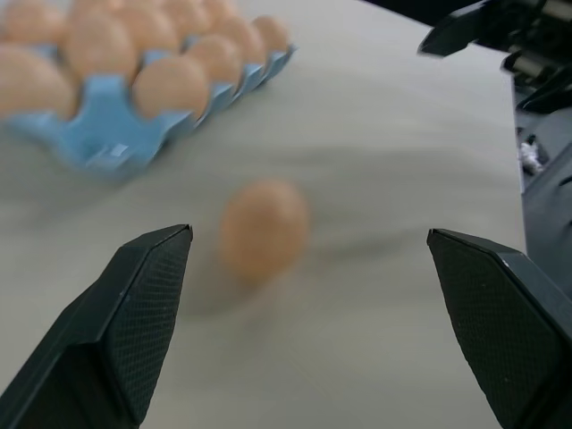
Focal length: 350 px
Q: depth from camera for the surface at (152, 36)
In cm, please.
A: 22.3
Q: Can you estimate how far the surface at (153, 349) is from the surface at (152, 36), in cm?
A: 21.8
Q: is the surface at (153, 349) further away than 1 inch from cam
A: Yep
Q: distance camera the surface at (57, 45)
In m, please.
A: 0.204
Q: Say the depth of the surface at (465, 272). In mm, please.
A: 83
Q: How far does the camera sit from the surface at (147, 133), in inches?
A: 7.3
